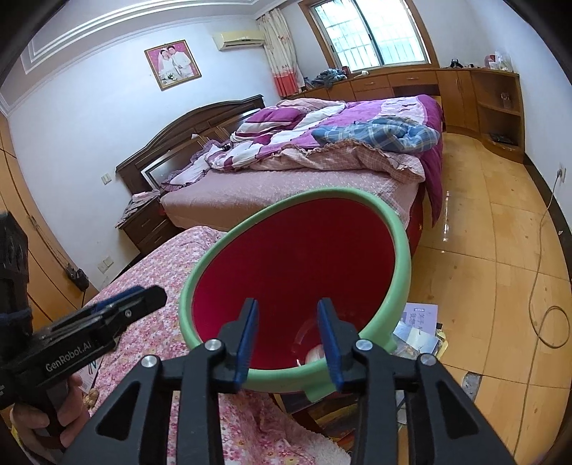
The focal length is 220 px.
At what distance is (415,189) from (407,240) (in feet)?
1.748

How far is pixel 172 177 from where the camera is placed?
1.825 metres

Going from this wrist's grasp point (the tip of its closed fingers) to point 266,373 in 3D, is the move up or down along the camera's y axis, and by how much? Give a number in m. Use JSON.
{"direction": "down", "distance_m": 0.051}

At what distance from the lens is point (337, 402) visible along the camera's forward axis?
294mm

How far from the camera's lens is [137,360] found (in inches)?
7.96

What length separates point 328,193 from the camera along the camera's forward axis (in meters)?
0.271

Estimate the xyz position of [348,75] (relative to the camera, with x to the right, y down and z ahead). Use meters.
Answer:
(0.871, -2.453, 2.302)

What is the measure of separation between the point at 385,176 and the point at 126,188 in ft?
7.286

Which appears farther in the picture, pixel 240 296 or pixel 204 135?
pixel 204 135

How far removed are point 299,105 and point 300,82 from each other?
1.886m

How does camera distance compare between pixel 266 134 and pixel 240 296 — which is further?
pixel 266 134

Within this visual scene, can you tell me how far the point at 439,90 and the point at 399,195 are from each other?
2.397 meters

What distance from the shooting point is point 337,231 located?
0.961 feet

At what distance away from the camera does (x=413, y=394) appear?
0.190ft

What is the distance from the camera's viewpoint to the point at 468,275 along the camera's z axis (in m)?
0.650

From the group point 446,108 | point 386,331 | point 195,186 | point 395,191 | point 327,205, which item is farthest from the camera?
point 446,108

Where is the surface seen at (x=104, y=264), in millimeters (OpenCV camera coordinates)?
(-1806, 157, 1616)

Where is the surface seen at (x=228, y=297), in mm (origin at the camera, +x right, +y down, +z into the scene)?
(-82, 68, 293)

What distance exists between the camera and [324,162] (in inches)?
25.55

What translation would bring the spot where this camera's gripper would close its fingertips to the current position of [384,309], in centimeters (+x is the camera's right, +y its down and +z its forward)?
(6.7, 0.6, 0.9)

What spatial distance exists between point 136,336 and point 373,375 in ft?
1.031

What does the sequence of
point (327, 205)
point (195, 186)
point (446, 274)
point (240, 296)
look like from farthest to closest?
point (195, 186), point (446, 274), point (240, 296), point (327, 205)

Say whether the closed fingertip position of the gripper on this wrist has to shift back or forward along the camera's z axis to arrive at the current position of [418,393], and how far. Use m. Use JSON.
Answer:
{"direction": "back", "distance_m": 0.075}

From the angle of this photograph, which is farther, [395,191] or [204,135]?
[204,135]

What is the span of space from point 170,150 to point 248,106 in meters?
1.246

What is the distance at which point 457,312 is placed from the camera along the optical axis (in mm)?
574

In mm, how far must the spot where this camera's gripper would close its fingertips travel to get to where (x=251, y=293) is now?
210
